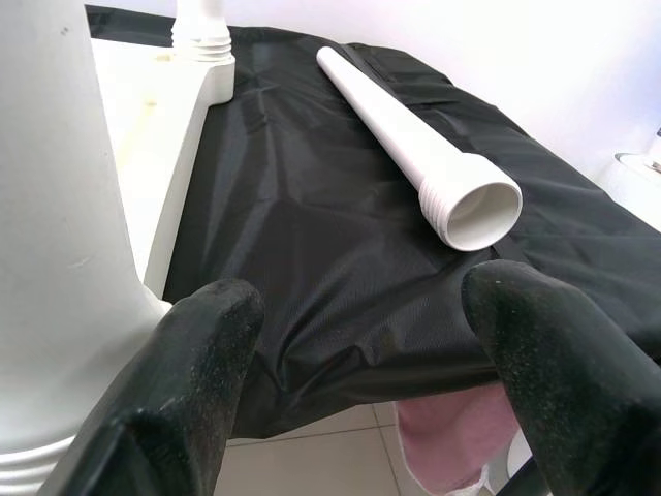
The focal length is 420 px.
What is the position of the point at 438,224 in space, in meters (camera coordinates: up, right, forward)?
(0.009, 0.054, 0.211)

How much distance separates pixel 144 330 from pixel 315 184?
188mm

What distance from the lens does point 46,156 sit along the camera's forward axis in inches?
2.46

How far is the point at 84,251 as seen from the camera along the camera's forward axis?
0.07m

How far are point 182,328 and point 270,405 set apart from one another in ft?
0.34

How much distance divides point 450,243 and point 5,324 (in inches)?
7.29

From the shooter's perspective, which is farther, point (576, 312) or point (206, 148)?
point (206, 148)

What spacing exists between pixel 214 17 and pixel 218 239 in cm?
22.5

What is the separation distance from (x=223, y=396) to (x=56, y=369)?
3.4 cm

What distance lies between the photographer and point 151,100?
11.79 inches

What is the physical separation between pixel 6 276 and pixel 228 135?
0.27 m

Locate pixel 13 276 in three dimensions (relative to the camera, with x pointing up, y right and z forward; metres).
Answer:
(-0.005, -0.049, 0.065)

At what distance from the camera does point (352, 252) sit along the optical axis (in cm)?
22.0

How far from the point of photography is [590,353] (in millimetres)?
64

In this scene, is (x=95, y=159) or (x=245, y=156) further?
(x=245, y=156)

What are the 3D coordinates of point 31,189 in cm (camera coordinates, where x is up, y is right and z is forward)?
(0.8, -4.4, 6.2)

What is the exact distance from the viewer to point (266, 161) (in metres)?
0.29

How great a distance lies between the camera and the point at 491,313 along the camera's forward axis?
0.09 m

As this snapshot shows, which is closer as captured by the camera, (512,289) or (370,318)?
(512,289)

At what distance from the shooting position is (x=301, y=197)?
256mm

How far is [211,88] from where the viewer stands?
34.6 centimetres

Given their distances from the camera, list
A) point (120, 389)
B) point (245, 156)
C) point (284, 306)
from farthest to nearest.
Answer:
point (245, 156) > point (284, 306) > point (120, 389)

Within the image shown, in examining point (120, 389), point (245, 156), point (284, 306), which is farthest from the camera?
point (245, 156)
